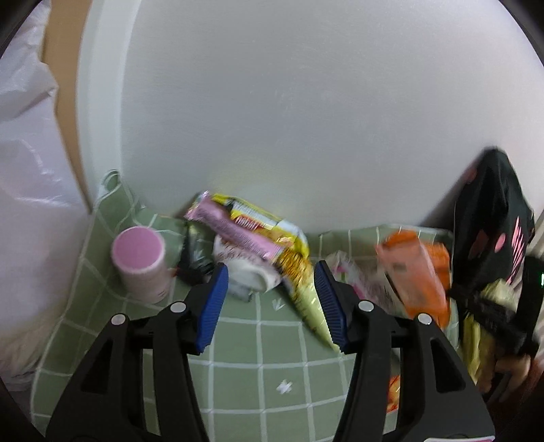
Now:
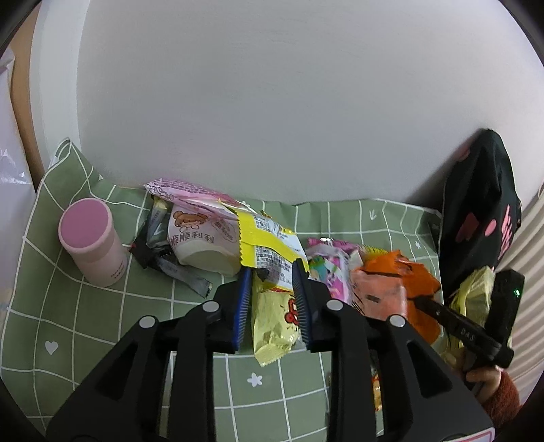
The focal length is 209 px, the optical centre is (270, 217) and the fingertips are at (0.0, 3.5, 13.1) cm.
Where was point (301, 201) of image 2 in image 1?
[325, 230]
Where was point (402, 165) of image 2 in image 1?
[414, 191]
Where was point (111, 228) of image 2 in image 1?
[163, 252]
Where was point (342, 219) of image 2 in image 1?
[362, 246]
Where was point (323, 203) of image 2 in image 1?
[344, 232]
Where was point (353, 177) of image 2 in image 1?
[370, 207]
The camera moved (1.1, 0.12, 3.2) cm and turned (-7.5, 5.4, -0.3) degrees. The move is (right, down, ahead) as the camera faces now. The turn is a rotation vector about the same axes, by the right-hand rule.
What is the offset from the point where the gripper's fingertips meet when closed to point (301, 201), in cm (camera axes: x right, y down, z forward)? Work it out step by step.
Same point in image 1: (325, 230)
Lens distortion: small
With the camera's turn undone = (325, 230) rotated by (7.5, -5.4, 0.3) degrees = (304, 203)
Disparity in x = 304 - 301 = 3 px, too small to triangulate
Depth by eye: about 27.6 cm
Right of the camera = (x - centre x) * depth / focal length = (301 - 270) * 27.6 / 209 = 4.1 cm
Down from the camera = (y - centre y) * depth / focal length = (201 - 217) * 27.6 / 209 = -2.1 cm
From the fingertips = (right, down, depth) - fingertips = (4.1, -2.1, 27.6) - (0.0, 3.5, 13.1) = (4.1, -5.6, 14.5) cm
Between the fingers? no
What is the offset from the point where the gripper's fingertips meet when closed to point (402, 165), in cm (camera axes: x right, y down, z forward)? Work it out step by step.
Same point in image 1: (414, 191)
Lens distortion: too large to triangulate
Depth by eye: about 24.5 cm
Right of the camera: about 18.6 cm
Down from the camera: about -7.4 cm
From the fingertips = (right, down, depth) - fingertips = (18.6, -7.4, 24.5) - (0.0, 3.5, 13.1) = (18.6, -10.9, 11.4) cm
Between the fingers? no
